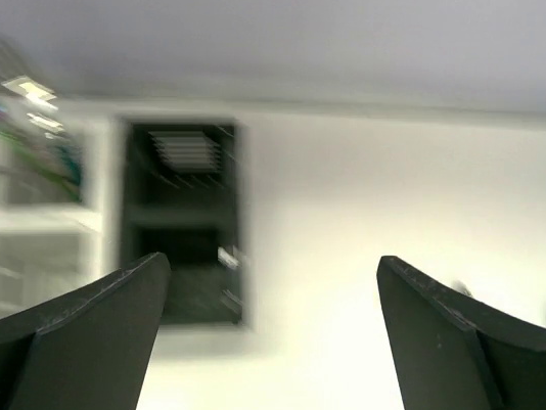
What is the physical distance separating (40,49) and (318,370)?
497 mm

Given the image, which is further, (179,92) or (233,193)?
(179,92)

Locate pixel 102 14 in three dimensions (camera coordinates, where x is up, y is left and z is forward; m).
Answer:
(0.206, 0.184, 0.441)

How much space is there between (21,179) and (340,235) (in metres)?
0.34

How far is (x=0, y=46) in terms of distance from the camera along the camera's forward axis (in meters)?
0.48

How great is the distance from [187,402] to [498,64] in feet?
1.85

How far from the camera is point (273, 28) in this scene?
0.46 meters

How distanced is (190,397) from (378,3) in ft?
1.52

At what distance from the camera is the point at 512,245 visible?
0.50 m

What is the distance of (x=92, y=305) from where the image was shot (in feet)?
0.31

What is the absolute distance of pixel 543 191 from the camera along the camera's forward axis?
20.88 inches

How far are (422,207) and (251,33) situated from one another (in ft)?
0.98

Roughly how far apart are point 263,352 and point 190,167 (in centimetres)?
21.5

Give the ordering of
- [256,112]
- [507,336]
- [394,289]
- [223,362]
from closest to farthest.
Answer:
[507,336] → [394,289] → [223,362] → [256,112]

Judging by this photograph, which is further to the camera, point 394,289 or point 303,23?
point 303,23

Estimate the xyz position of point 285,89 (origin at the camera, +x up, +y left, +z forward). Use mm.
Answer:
(155, -18, 540)

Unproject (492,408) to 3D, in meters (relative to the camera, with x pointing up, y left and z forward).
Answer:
(-0.035, -0.038, 0.066)

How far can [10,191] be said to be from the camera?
0.35 meters

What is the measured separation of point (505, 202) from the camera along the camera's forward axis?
0.52 meters

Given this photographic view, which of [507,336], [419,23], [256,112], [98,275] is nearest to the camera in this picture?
[507,336]

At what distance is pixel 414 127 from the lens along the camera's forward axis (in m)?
0.54

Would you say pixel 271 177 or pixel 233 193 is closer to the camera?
pixel 233 193

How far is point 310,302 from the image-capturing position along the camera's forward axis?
45.3cm
